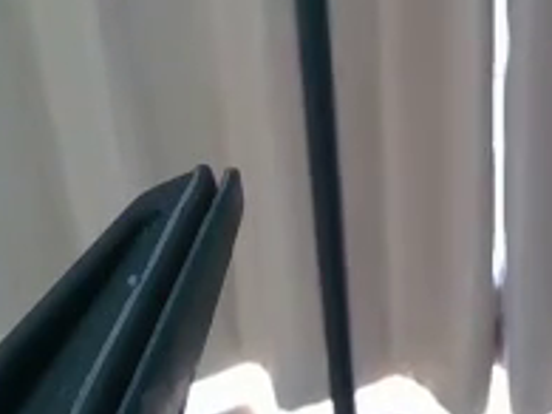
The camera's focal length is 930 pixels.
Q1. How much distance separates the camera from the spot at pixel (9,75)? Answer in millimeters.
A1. 1070 millimeters

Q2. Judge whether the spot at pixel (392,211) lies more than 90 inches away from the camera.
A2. No

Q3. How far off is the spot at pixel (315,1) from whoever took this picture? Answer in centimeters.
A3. 59.6 centimeters

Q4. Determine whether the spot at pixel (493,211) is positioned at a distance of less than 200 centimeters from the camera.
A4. Yes

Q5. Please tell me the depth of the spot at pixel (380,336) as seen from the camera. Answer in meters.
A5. 1.104 meters

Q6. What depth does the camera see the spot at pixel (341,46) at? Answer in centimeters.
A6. 93.2 centimeters

